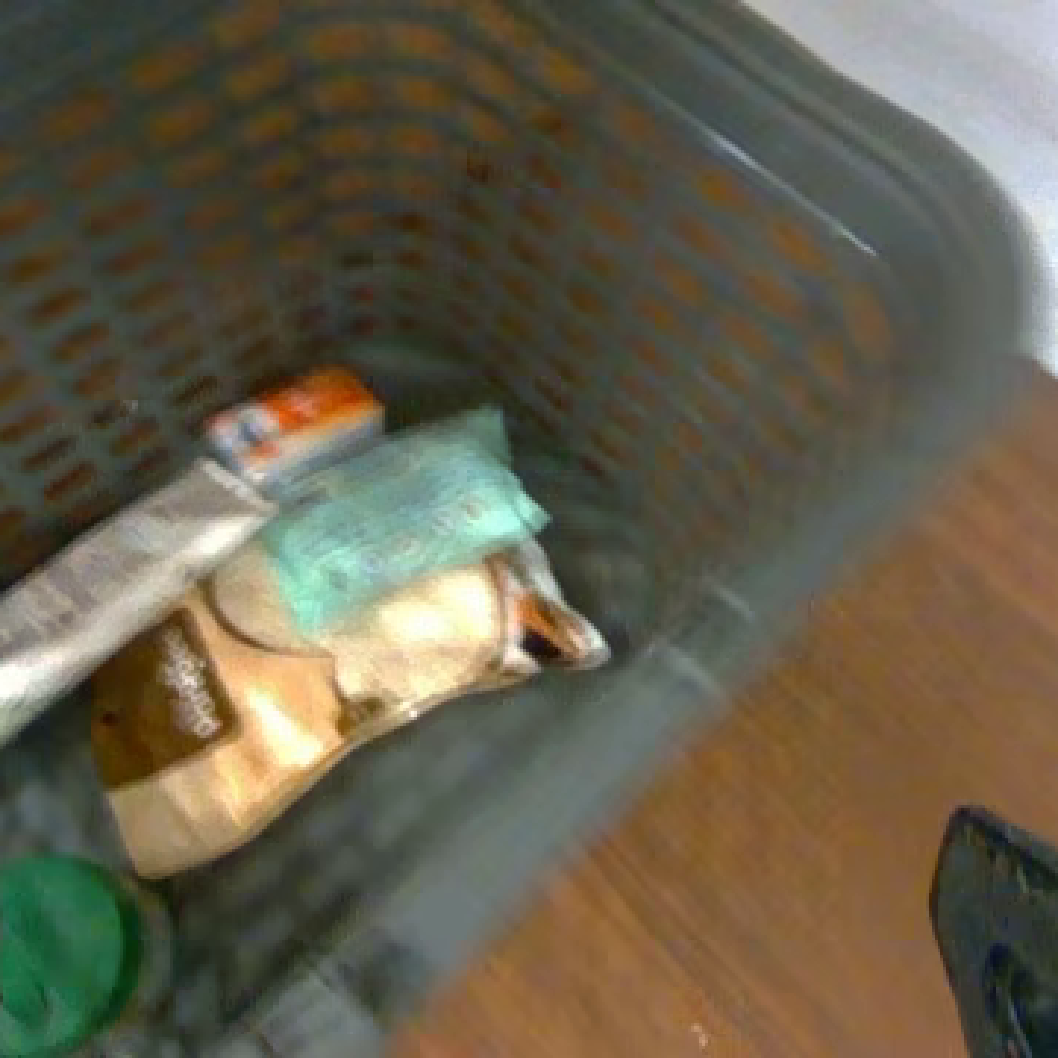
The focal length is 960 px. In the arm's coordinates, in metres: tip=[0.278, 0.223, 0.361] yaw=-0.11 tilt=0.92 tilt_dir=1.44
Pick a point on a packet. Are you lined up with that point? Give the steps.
Packet: pixel (242, 703)
Spot straight below the gripper: (450, 934)
Error right in the picture: about -0.093 m
Error up in the picture: about 0.108 m
Picture right, in the arm's axes = (cos(yaw), sin(yaw)) = (cos(-0.11), sin(-0.11)) = (0.994, -0.110)
Picture up, in the arm's axes = (-sin(yaw), cos(yaw)) = (0.110, 0.994)
Move = error right * picture right + error up * picture up = -0.093 * (0.994, -0.110) + 0.108 * (0.110, 0.994) = (-0.081, 0.118) m
Target = tip + move = (0.278, 0.223) + (-0.081, 0.118) = (0.197, 0.341) m
Length of the move = sqrt((-0.081)^2 + 0.118^2) = 0.143 m
Lined up (within 0.02 m)? 0.143 >= 0.02, so no
